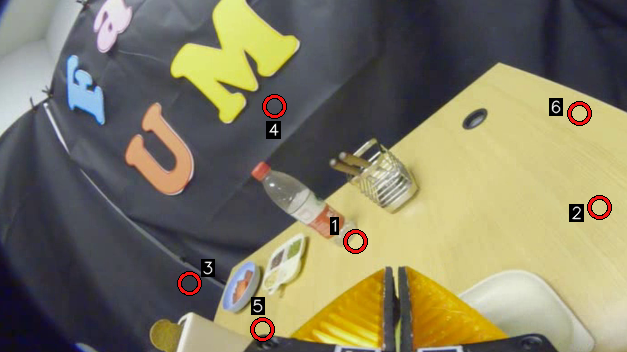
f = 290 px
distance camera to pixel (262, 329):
56.7 centimeters
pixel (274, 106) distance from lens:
83.8 centimeters
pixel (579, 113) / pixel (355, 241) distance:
46.3 centimeters
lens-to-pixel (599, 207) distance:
17.7 centimeters
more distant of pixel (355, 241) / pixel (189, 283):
pixel (189, 283)
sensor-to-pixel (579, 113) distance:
25.9 centimeters
